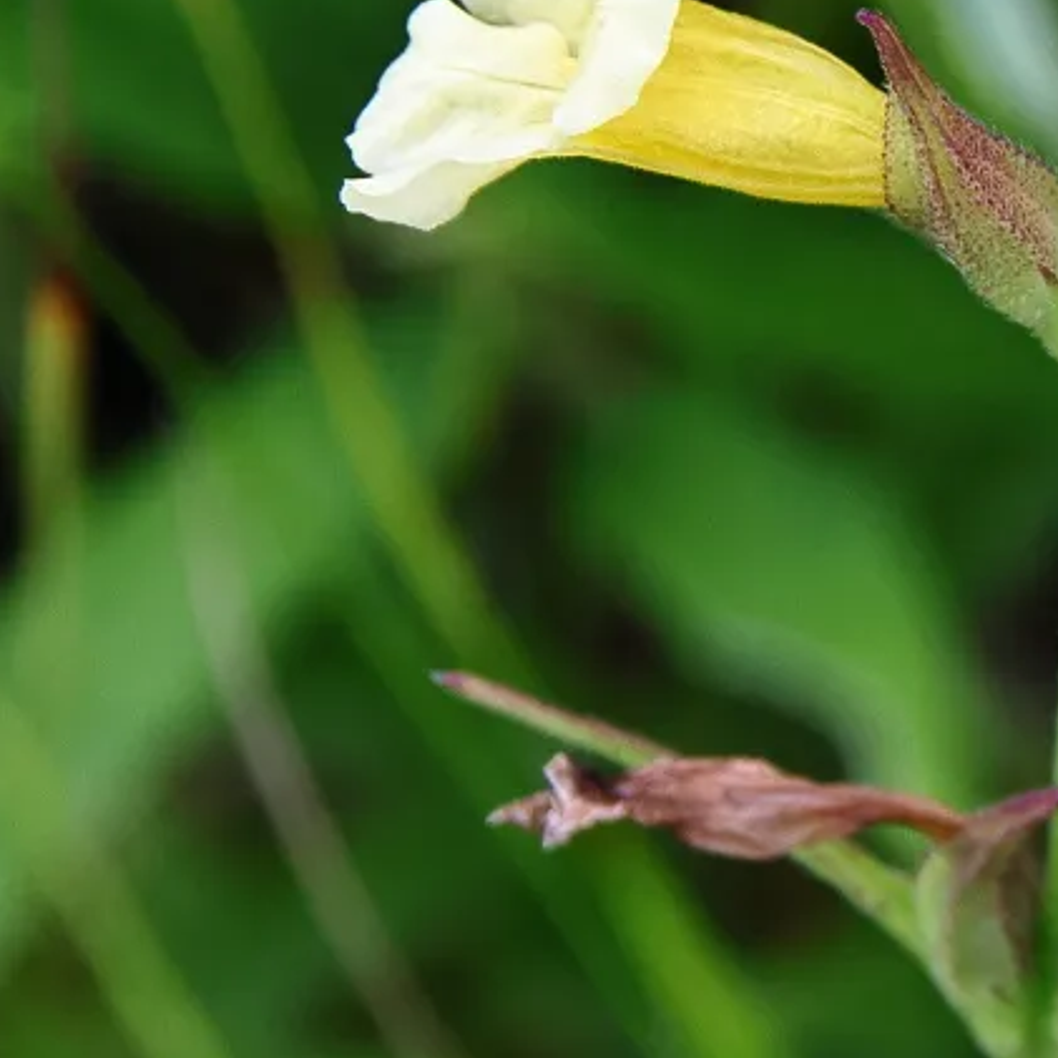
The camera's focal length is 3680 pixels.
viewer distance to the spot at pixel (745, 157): 7.0 in
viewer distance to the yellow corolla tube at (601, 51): 6.5 in
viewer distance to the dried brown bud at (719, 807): 6.8 in
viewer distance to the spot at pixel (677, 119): 7.0 in
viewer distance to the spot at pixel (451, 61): 7.0 in
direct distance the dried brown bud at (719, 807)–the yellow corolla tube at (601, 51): 1.4 in
